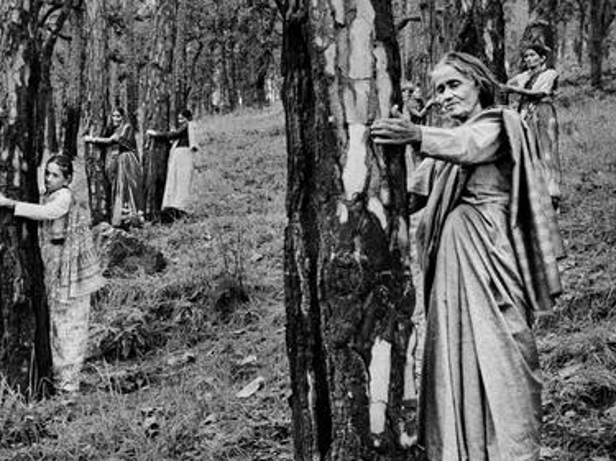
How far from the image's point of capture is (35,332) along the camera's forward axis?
4.83 metres

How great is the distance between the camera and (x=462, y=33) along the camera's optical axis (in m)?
7.36

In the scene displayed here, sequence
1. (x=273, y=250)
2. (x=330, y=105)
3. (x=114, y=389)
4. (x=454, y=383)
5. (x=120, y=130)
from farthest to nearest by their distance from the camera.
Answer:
(x=120, y=130) > (x=273, y=250) > (x=114, y=389) > (x=454, y=383) > (x=330, y=105)

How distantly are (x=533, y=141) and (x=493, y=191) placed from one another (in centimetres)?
26

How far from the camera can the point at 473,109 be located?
3194mm

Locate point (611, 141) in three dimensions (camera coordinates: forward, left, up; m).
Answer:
(12.02, -4.60, 1.36)

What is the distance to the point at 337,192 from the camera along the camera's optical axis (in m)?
2.39

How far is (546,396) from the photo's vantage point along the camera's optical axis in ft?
14.2

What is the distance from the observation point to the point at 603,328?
5133 mm

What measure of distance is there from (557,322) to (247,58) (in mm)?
34793

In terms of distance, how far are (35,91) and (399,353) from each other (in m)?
3.62

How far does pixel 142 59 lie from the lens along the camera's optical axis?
107 feet

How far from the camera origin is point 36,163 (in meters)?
5.00

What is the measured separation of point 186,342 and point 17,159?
212 cm

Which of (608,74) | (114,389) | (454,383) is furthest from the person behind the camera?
(608,74)

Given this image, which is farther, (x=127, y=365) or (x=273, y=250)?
(x=273, y=250)

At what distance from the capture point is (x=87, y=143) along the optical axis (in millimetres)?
10393

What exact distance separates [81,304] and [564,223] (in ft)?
17.0

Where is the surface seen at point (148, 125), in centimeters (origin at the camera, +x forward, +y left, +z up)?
(1103, 240, 158)

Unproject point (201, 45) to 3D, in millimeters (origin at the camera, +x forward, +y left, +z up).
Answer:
(31184, 4516, 7864)

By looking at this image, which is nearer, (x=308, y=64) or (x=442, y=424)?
(x=308, y=64)

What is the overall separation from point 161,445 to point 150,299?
9.95 feet
